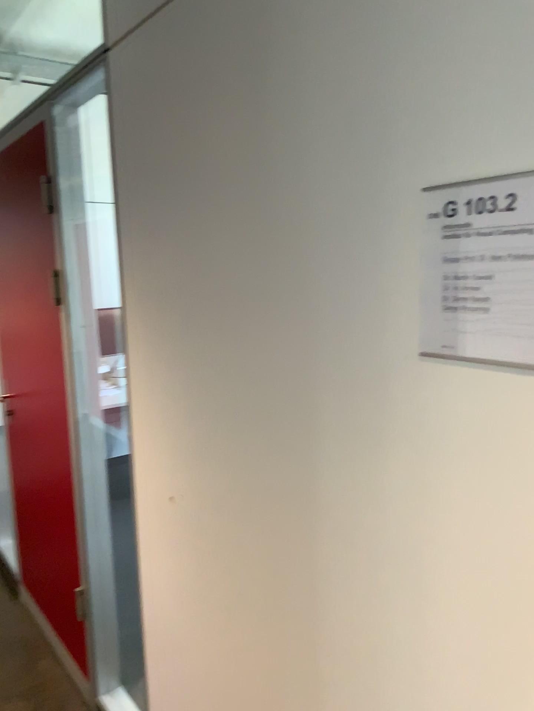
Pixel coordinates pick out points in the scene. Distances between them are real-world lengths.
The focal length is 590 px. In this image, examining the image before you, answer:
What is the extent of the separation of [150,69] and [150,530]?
1.13 meters

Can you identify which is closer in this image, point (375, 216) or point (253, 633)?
point (375, 216)

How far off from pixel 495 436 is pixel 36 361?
2.00 metres

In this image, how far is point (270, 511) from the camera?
3.62 feet

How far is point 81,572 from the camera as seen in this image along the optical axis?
2.11m

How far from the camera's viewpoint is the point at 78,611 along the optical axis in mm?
2168

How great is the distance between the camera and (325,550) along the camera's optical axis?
0.98m

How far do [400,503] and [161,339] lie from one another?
2.43ft

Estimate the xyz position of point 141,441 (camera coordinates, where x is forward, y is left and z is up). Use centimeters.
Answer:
(154, 32, -25)

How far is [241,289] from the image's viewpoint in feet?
3.61

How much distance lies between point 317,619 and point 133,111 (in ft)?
3.78

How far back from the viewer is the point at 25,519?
2732mm

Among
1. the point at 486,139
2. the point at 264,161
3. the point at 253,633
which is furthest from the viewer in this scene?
the point at 253,633

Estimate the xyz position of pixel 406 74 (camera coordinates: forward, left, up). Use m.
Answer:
(0.75, -0.18, 0.35)

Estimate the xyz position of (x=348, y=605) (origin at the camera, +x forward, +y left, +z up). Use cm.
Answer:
(95, -13, -42)

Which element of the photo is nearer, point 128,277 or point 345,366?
point 345,366

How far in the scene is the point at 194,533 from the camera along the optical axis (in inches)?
53.6

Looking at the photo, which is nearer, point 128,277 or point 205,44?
point 205,44

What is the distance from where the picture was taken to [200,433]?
4.21ft

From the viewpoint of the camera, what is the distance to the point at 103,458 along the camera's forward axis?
80.5 inches

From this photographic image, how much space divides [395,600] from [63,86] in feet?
5.68

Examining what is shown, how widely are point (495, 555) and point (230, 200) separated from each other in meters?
0.74

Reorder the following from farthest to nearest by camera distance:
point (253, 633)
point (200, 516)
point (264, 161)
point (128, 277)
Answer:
1. point (128, 277)
2. point (200, 516)
3. point (253, 633)
4. point (264, 161)
